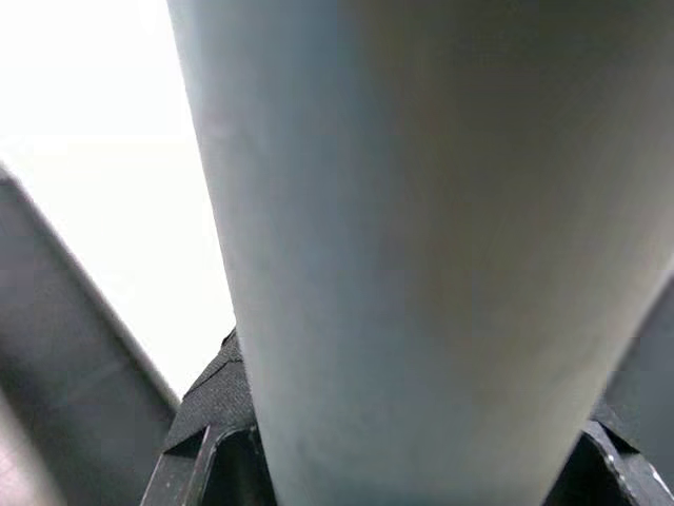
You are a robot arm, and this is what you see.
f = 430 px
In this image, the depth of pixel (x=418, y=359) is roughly 0.050 meters.
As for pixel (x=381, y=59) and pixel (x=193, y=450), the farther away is pixel (x=193, y=450).
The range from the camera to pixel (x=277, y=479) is 0.065 meters.
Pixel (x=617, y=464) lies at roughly 0.061 meters from the camera.
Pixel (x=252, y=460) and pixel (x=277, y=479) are 0.005 meters apart.
